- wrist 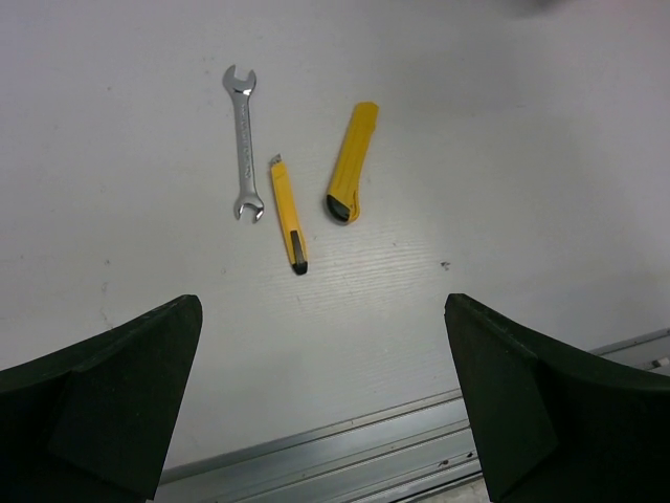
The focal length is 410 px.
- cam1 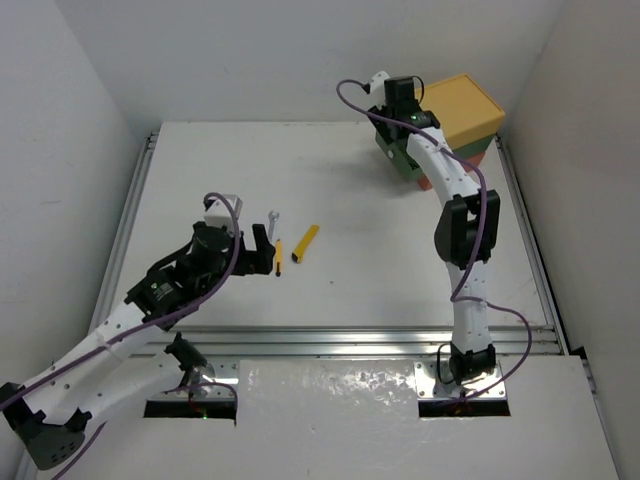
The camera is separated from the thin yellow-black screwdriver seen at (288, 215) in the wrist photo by 358mm.
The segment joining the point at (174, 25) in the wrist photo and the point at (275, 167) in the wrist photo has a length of 162mm.
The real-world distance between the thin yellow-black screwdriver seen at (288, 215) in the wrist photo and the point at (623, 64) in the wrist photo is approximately 457mm.
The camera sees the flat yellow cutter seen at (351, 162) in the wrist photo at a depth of 376mm.
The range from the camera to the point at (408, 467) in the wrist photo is 353mm.
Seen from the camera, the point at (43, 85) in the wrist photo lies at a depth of 335mm.
